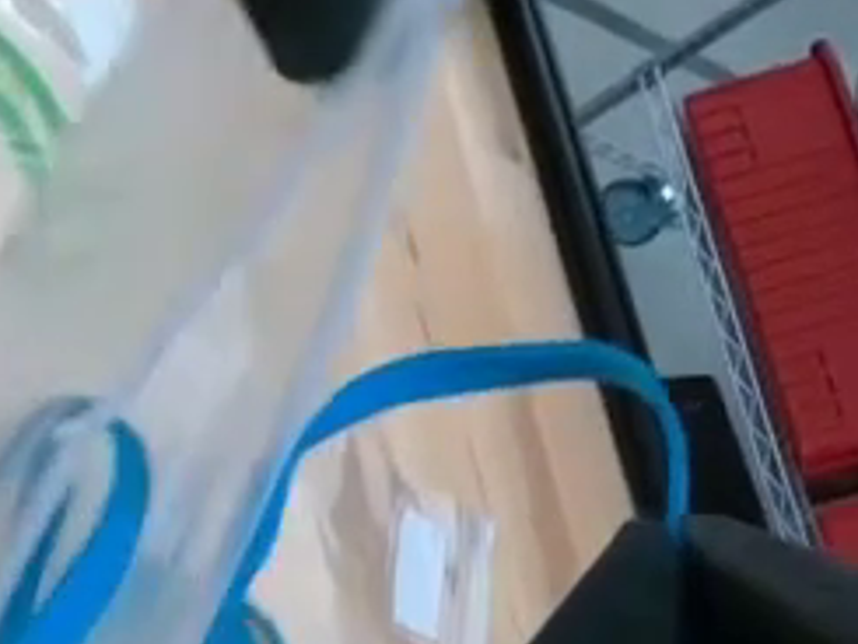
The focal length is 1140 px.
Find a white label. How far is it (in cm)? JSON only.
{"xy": [421, 547], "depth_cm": 40.4}
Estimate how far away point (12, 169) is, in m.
0.333
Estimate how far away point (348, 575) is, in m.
0.372
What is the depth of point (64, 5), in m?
0.372
